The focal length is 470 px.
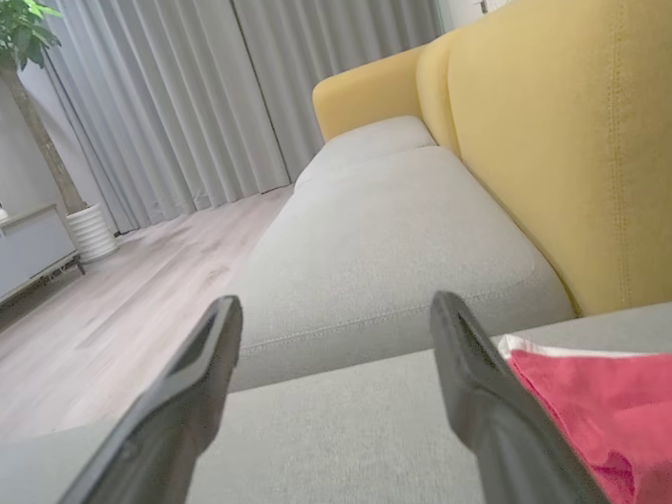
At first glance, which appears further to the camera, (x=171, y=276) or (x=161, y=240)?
(x=161, y=240)

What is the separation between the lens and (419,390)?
15.63 inches

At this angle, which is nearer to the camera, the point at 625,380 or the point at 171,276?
the point at 625,380

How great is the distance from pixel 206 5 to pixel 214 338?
3.99 meters

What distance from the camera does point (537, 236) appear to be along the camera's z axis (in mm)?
735

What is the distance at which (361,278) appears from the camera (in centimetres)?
70.8

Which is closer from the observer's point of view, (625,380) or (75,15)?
(625,380)

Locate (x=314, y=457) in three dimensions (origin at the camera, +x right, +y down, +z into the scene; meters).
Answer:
(-0.016, 0.156, 0.348)

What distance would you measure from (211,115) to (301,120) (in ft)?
2.37

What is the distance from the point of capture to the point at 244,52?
3.62 meters

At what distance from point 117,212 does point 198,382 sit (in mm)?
4531

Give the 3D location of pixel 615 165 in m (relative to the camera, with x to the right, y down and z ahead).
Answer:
(0.291, -0.090, 0.494)

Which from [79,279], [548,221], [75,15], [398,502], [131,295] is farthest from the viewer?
[75,15]

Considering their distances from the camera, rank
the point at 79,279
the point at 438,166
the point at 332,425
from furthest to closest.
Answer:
the point at 79,279 > the point at 438,166 > the point at 332,425

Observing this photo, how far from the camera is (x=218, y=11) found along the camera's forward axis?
11.573ft

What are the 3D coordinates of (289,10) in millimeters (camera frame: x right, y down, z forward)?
(-340, -1772, 3500)

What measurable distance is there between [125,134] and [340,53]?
1870mm

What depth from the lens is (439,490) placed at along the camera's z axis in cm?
29.1

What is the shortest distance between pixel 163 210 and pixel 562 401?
424.0 centimetres

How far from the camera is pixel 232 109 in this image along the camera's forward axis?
377.4 centimetres

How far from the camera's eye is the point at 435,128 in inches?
75.15

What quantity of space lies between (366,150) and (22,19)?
261.1 cm

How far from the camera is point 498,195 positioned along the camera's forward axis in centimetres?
100.8
